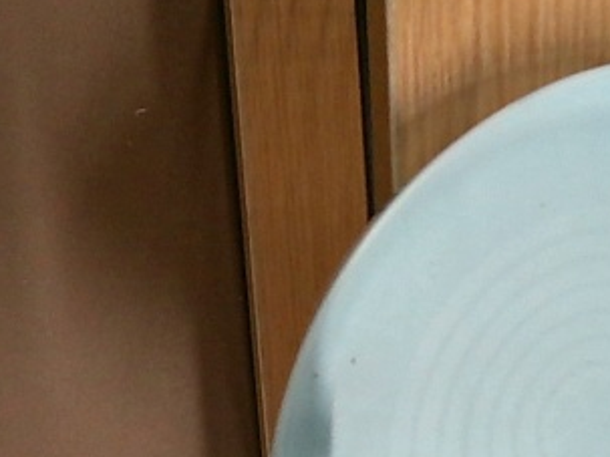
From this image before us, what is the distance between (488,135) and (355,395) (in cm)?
6.3

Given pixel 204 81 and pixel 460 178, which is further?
pixel 204 81

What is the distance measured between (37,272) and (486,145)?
20.5 cm

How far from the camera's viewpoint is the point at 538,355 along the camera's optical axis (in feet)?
0.622

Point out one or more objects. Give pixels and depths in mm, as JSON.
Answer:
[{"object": "plate", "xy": [606, 367], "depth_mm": 198}]

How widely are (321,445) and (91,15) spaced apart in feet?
0.657

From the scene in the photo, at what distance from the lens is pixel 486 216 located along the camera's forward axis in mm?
175

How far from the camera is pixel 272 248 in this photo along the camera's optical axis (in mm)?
333

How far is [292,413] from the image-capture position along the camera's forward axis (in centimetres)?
15.4

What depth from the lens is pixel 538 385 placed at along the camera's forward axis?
7.56 inches

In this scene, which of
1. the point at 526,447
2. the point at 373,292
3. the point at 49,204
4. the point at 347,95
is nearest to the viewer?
the point at 373,292

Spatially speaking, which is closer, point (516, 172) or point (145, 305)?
point (516, 172)

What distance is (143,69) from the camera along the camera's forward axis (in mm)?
307

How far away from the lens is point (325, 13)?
32.3 cm

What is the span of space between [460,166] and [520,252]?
32mm

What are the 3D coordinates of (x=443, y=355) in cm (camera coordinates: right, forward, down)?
(3.3, 18.0, 3.0)

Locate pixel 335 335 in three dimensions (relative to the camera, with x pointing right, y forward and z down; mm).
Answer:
(6, 161, 22)

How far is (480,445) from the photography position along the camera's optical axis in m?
0.190
